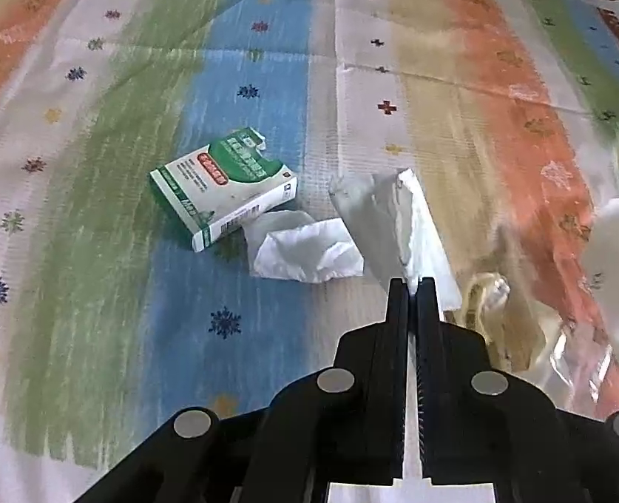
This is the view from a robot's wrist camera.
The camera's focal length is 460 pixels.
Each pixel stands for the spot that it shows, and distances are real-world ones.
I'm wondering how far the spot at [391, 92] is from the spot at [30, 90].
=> About 378 millimetres.
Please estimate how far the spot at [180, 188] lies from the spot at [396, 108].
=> About 235 millimetres.
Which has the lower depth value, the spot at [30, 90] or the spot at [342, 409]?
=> The spot at [342, 409].
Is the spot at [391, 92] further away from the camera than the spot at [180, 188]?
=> Yes.
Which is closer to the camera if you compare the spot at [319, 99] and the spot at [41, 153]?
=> The spot at [41, 153].
